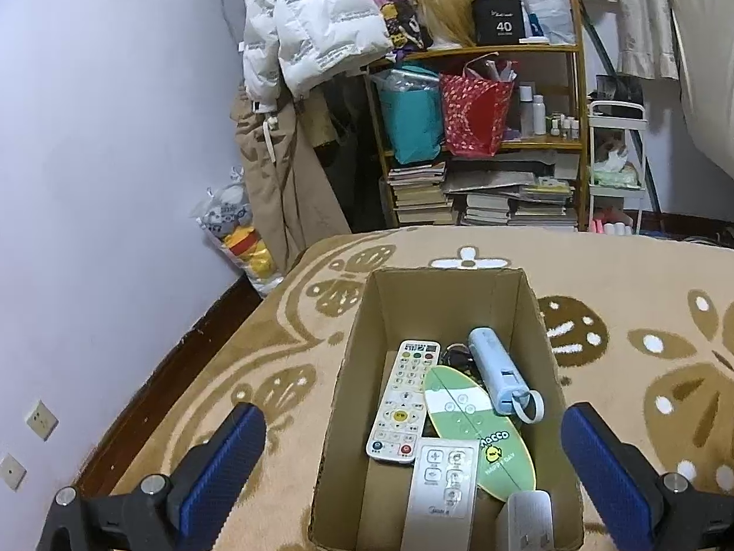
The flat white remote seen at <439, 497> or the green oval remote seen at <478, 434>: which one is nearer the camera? The flat white remote, I think.
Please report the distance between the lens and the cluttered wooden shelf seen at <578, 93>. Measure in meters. About 0.924 meters.
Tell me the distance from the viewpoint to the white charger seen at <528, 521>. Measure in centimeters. 18.9 centimeters, roughly.
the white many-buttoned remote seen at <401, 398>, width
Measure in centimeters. It measures about 4.1 centimeters.
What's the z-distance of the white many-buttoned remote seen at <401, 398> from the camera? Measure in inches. The camera is 12.4 inches from the white many-buttoned remote seen at <401, 398>.
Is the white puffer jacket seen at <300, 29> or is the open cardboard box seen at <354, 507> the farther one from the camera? Farther: the white puffer jacket
